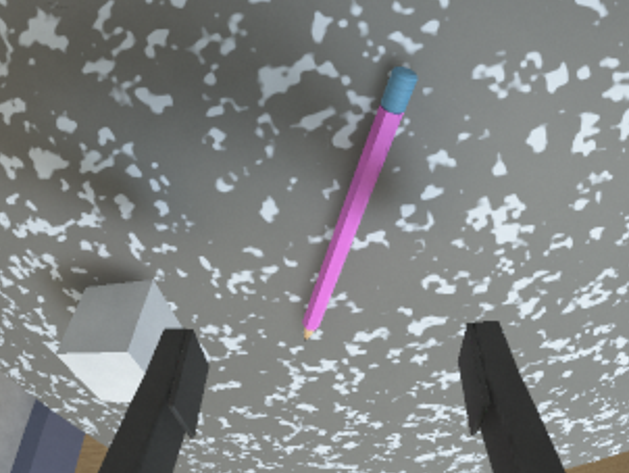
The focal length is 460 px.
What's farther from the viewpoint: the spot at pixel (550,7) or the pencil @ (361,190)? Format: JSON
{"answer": "pencil @ (361,190)"}
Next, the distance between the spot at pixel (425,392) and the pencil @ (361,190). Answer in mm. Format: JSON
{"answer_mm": 158}
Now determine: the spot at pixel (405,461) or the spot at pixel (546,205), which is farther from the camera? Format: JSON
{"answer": "spot at pixel (405,461)"}
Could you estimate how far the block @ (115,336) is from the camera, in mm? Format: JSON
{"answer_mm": 181}
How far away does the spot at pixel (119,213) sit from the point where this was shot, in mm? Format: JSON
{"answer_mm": 180}
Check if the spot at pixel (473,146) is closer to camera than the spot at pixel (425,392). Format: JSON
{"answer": true}
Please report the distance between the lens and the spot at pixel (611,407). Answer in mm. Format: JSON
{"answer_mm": 277}
